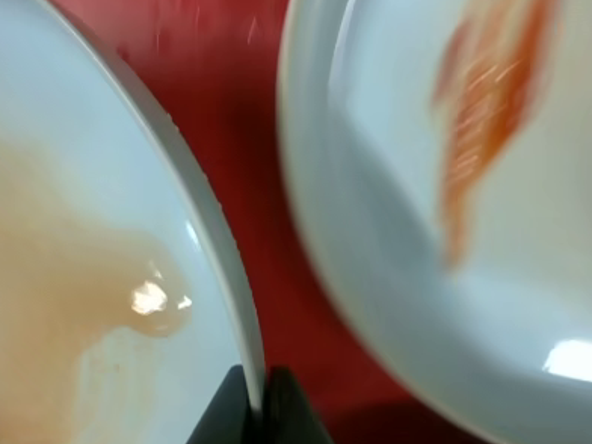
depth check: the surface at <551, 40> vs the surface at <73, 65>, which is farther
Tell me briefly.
The surface at <551, 40> is the more distant one.
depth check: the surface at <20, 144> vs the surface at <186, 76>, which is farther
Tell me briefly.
The surface at <186, 76> is the more distant one.
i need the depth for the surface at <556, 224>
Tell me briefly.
It's 5.1 in away.
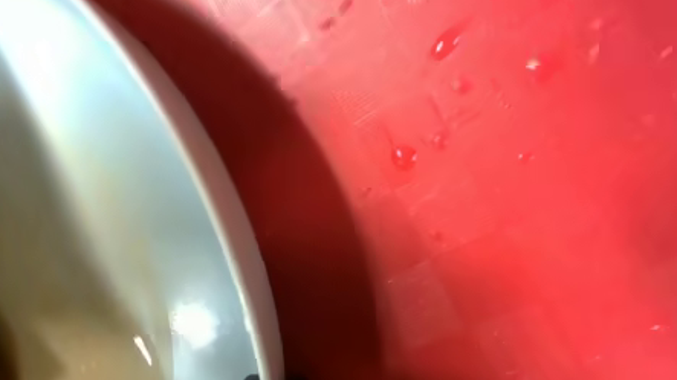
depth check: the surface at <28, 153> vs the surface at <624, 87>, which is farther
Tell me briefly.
The surface at <28, 153> is the more distant one.
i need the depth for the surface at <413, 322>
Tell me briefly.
It's 3.3 in away.
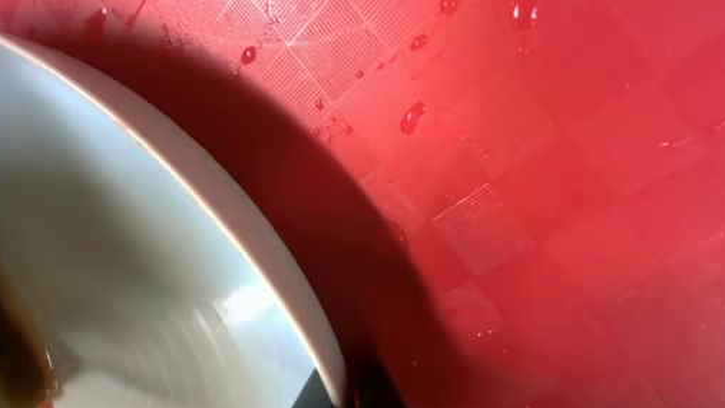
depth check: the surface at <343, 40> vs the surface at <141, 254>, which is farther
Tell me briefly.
The surface at <141, 254> is the more distant one.
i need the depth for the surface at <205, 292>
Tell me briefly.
It's 3.9 in away.
